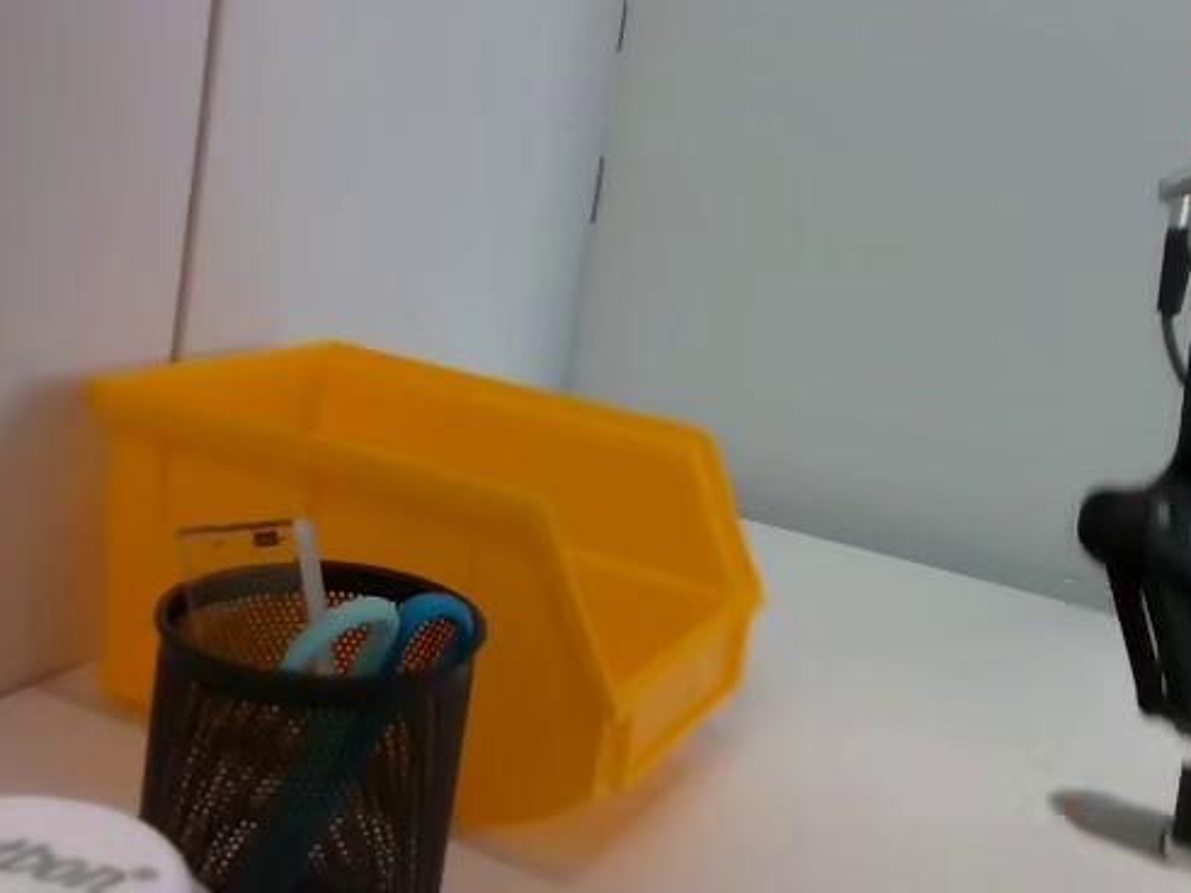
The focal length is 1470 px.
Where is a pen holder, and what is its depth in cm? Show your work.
Position in the image: (306, 736)
Opposite edges: (152, 722), (459, 746)
Size in the image = √((459 - 152)² + (746 - 722)²) = 308 px
True size ≈ 7.5 cm
Distance = focal length × true size / size in the image = 1470 × 7.5 / 308 = 35.8 cm
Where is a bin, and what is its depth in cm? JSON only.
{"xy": [464, 530], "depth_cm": 47.4}
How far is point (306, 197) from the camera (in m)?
0.65
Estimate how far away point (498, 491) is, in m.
0.47
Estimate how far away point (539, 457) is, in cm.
60.2
